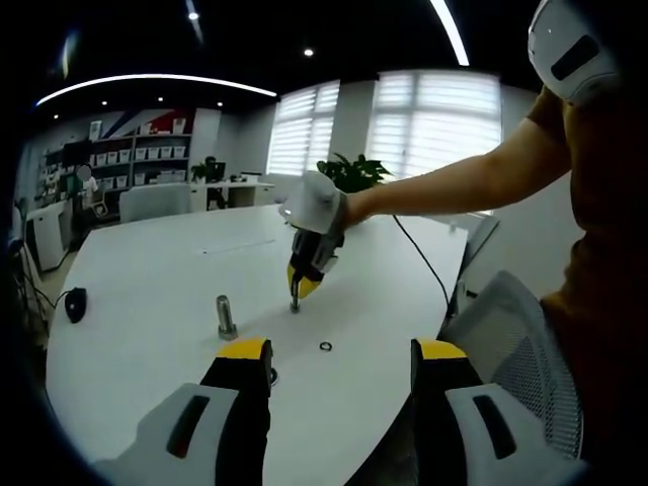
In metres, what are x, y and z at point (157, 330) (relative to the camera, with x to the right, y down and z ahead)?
(-0.275, 0.128, 0.231)

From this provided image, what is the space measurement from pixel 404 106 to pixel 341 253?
2.43m

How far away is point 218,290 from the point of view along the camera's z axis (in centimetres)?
38.0

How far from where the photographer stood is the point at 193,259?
0.48 m

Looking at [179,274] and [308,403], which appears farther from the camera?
[179,274]

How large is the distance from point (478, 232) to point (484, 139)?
1398 mm

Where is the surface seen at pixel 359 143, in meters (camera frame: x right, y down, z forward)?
(0.348, -1.394, 2.583)

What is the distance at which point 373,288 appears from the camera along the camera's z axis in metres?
0.50

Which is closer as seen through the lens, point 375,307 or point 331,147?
point 375,307

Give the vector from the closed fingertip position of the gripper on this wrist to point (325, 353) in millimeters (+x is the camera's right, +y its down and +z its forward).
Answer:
(-15, 93, 166)

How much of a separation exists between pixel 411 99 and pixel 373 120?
0.60m

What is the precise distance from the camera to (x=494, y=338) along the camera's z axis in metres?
0.24

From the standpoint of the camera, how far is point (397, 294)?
483 millimetres

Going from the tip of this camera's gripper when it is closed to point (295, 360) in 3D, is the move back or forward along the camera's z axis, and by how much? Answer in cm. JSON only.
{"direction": "forward", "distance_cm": 14.4}

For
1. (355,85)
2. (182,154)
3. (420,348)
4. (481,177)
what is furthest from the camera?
(182,154)

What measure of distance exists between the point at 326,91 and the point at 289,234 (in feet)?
10.46

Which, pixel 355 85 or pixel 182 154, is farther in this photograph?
pixel 182 154

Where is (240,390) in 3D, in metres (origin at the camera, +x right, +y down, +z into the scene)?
(-0.036, 0.055, 0.064)

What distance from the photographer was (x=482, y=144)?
5.496ft

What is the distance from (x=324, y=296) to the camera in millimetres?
436

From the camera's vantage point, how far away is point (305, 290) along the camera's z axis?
33.3 cm

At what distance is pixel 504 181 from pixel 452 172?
3.27 inches

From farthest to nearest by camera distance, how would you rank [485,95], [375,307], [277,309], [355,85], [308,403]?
[355,85], [485,95], [375,307], [277,309], [308,403]

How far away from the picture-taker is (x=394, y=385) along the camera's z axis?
237 millimetres

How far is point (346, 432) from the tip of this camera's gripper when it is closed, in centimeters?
14.8

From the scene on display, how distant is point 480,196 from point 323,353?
1.043ft

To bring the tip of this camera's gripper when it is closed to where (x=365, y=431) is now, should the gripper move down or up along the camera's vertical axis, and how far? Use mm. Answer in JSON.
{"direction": "down", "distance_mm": 141}
